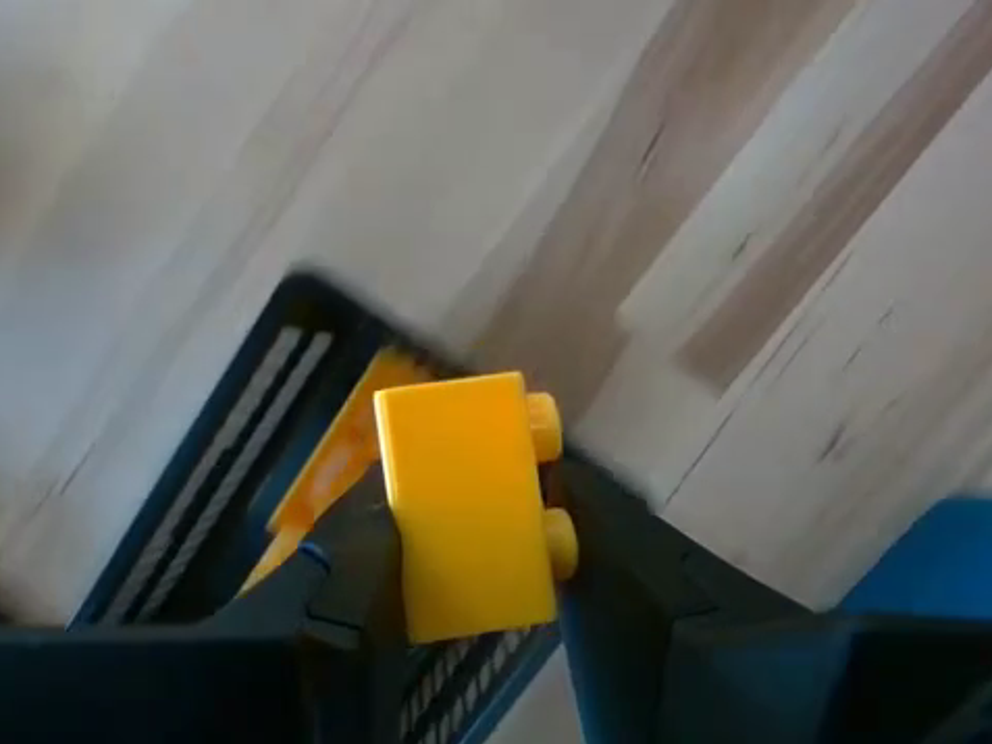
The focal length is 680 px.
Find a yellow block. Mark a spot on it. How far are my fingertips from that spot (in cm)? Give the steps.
Where the fingertips would meet: at (480, 498), depth: about 11.0 cm
Yellow block: at (466, 433), depth: about 8.4 cm
Forward = object depth - fingertip depth = 8.4 - 11.0 = -2.6 cm
Right of the fingertips: about -0.4 cm
Down from the fingertips: about -1.2 cm
Total distance = sqrt(forward^2 + right^2 + down^2) = sqrt((-2.6)^2 + (-0.4)^2 + (-1.2)^2) = 2.9 cm
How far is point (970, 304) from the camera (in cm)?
20.8
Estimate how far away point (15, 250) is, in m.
0.239
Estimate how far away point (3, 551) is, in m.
0.253
